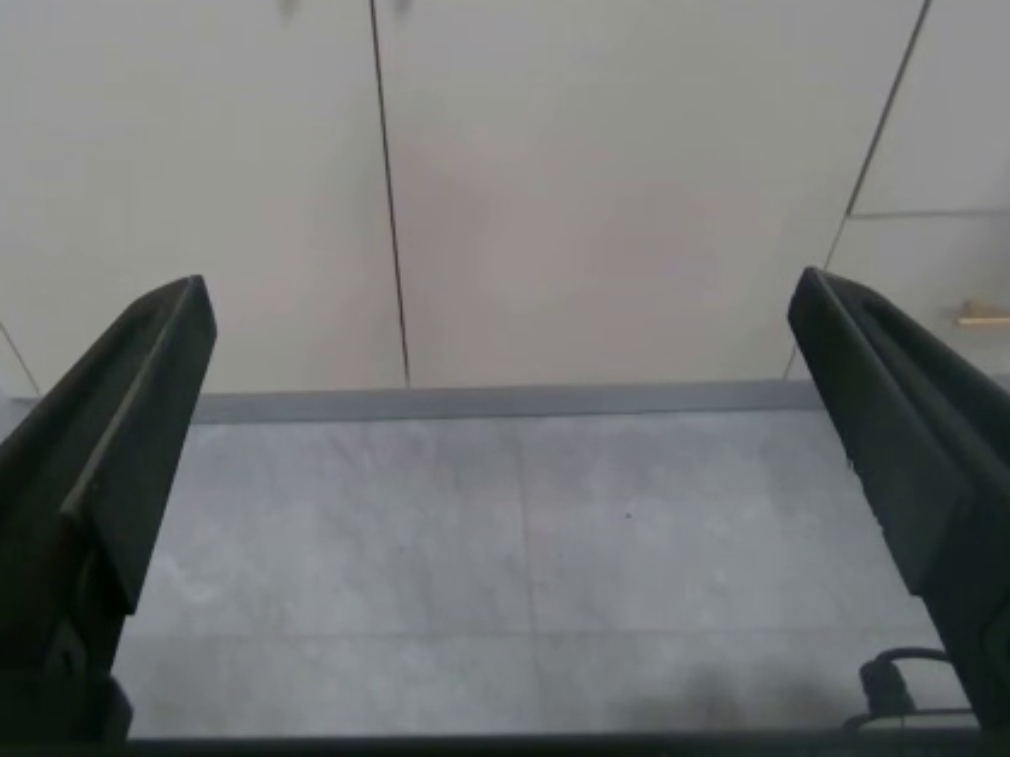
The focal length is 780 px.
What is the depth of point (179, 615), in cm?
79.8
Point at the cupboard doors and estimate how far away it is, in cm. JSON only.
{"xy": [647, 107], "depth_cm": 63.4}
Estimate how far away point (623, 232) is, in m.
0.726
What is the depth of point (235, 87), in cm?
61.3
